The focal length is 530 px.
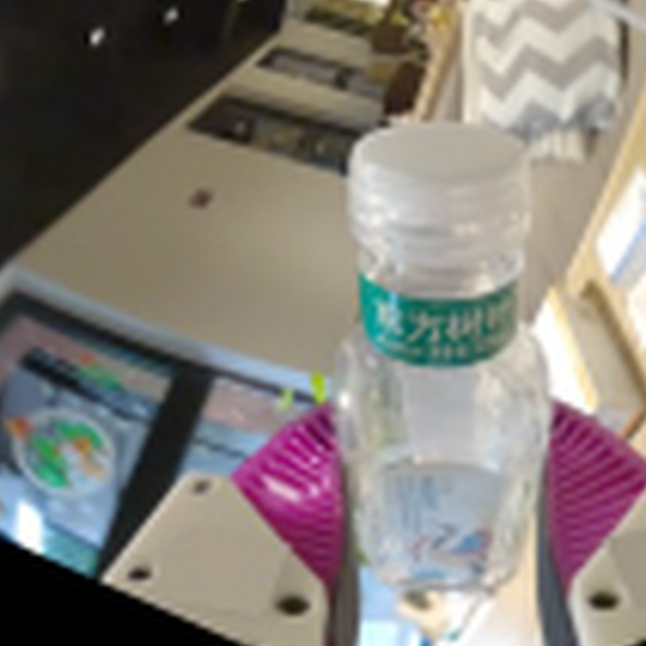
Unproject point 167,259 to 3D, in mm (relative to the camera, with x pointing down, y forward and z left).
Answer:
(-279, 2549, 774)

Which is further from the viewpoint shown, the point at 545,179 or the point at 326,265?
the point at 326,265

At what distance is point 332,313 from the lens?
2.494m

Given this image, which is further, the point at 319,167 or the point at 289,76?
the point at 289,76

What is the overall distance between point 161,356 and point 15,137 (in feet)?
5.495

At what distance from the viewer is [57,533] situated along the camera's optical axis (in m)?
1.580

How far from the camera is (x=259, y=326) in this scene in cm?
232.5

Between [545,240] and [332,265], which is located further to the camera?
[332,265]

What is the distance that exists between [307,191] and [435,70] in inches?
80.05

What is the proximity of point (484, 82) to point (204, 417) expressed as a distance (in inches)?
61.32

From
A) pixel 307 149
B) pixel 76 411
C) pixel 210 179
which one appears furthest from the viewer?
pixel 307 149

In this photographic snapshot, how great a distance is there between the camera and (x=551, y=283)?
42.81 inches

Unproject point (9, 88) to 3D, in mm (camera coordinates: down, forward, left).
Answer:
(-1138, 2416, 1877)

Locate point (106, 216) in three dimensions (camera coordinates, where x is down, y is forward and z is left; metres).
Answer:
(-0.506, 2.710, 1.203)

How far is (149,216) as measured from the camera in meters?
2.791

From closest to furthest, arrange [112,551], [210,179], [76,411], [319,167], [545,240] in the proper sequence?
1. [545,240]
2. [112,551]
3. [76,411]
4. [210,179]
5. [319,167]

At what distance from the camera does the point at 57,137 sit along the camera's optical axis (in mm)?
3004

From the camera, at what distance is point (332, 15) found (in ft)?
16.755

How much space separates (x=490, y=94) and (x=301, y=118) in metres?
3.618

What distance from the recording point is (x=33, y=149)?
281.8 cm

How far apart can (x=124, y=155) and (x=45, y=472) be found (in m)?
2.247

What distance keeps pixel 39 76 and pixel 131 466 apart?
230.7 cm

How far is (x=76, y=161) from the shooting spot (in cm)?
301.9
